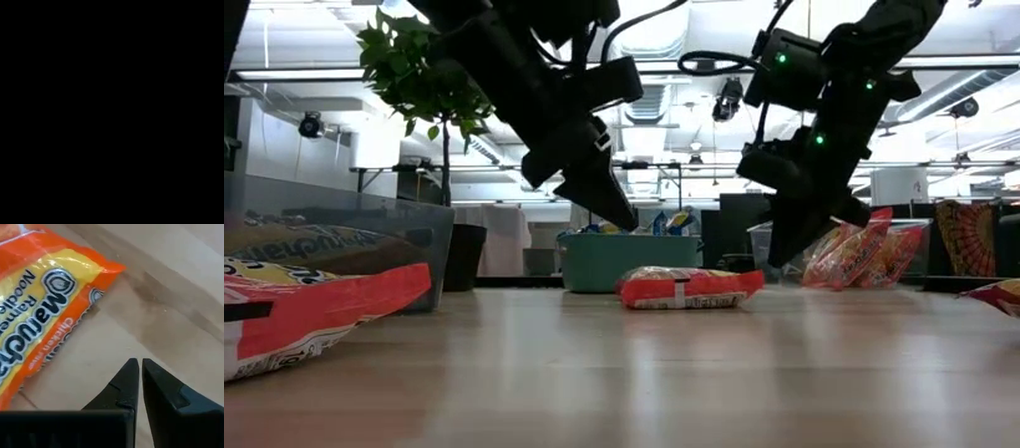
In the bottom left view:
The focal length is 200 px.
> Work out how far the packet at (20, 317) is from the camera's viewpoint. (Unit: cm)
13.2
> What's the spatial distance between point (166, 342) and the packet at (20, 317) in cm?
9.8
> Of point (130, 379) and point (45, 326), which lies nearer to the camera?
point (130, 379)
